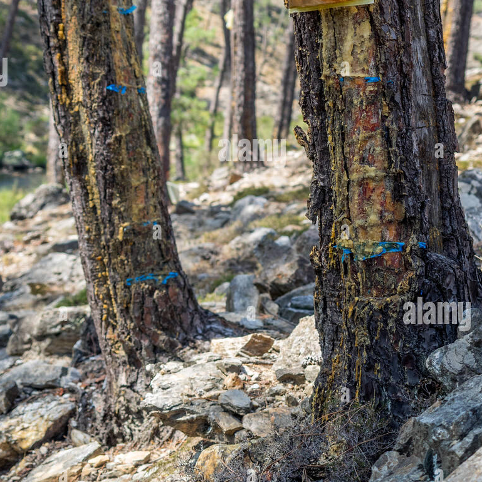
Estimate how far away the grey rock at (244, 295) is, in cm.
486.7
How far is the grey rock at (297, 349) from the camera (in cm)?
366.8
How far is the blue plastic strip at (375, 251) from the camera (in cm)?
255.1
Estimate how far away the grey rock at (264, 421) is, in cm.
309.2
